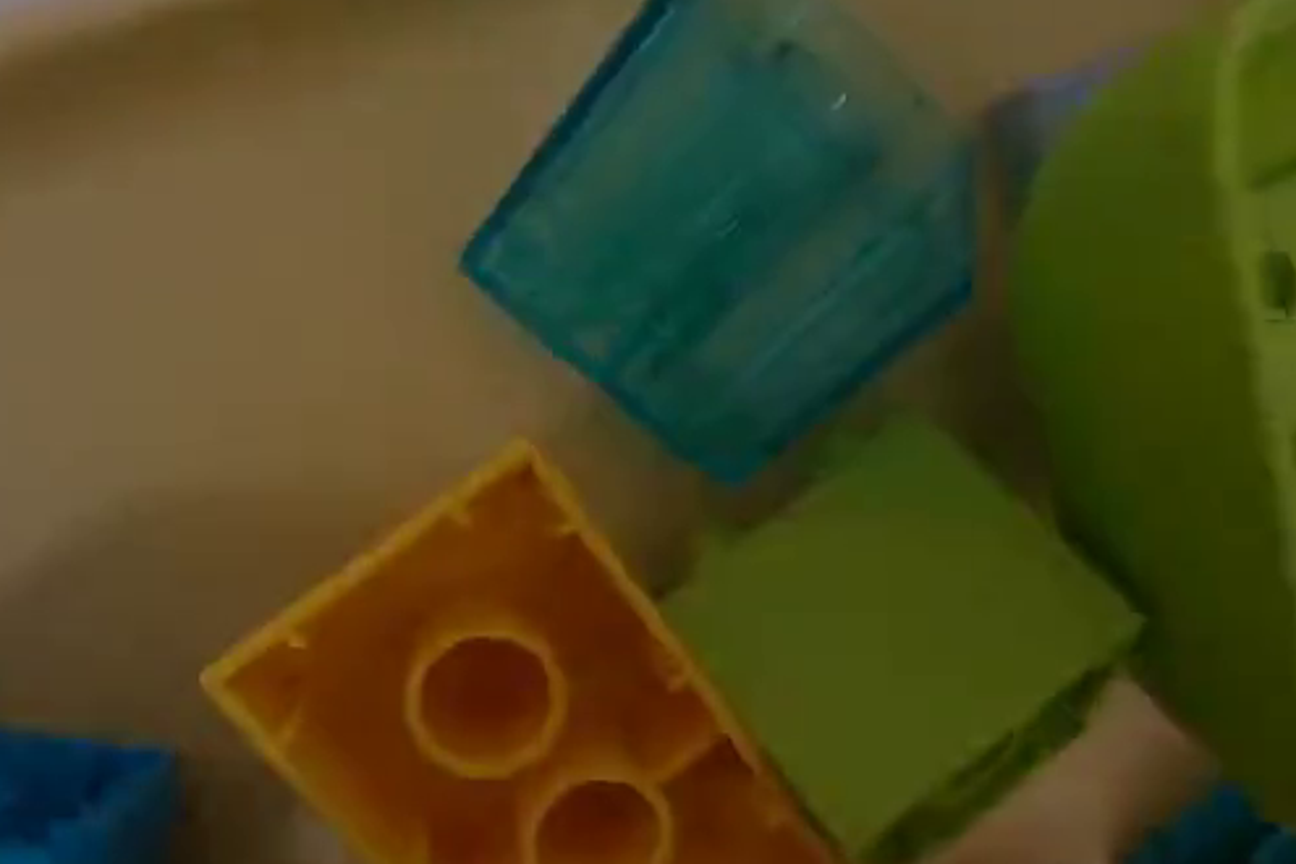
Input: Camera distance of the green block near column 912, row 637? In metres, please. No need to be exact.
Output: 0.09 metres
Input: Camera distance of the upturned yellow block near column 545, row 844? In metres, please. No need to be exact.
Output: 0.09 metres
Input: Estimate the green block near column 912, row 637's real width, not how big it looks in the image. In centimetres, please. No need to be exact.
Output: 3 centimetres
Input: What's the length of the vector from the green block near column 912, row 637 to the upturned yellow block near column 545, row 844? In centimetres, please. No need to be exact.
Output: 4 centimetres
